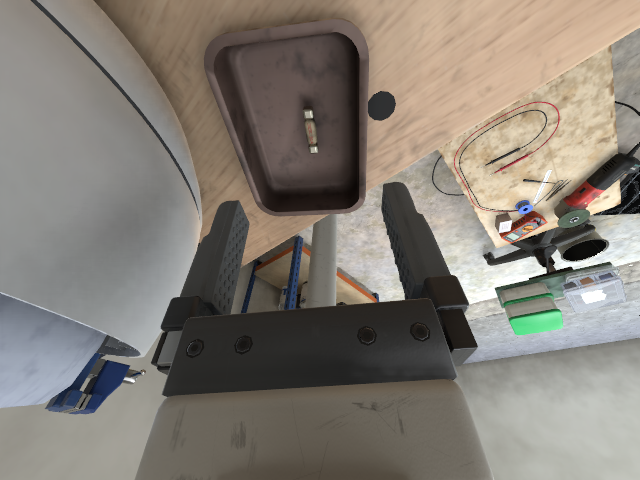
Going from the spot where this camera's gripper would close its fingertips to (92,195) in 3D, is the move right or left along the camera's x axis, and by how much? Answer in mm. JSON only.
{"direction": "left", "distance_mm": 76}

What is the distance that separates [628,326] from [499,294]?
2.061 metres

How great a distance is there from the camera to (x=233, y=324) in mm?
70

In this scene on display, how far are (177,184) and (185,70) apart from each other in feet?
0.270

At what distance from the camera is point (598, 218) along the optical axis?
4.480ft

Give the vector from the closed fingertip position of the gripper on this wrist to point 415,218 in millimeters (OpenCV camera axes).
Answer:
(42, 9, -27)

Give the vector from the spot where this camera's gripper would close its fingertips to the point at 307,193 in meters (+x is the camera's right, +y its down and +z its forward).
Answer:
(-0.007, -0.022, 0.093)

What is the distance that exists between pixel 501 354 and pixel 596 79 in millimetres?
3092

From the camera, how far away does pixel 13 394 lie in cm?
10.3

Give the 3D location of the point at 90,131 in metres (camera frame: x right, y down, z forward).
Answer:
(-0.081, -0.038, 0.091)

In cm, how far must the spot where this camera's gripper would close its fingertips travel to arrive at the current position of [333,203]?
8.3

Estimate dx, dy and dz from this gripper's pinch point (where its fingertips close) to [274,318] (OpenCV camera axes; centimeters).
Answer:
(-0.8, 3.9, -5.9)

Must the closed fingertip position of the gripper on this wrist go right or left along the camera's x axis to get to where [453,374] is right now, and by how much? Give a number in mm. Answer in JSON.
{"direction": "right", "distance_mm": 33}

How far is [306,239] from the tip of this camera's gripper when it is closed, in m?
1.492

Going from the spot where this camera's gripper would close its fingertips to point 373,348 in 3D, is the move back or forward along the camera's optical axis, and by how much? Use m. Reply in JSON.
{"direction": "back", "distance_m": 0.067}

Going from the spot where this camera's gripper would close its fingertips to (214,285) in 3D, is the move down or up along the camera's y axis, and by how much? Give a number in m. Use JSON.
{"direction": "down", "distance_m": 0.034}

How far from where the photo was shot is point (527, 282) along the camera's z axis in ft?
4.075

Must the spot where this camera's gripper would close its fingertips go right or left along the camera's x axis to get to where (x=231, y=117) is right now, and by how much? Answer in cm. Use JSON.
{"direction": "left", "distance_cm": 4.9}

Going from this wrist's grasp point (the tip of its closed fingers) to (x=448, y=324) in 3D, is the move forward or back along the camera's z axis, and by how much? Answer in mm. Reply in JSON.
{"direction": "back", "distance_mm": 55}

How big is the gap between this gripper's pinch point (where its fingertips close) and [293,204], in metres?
0.089
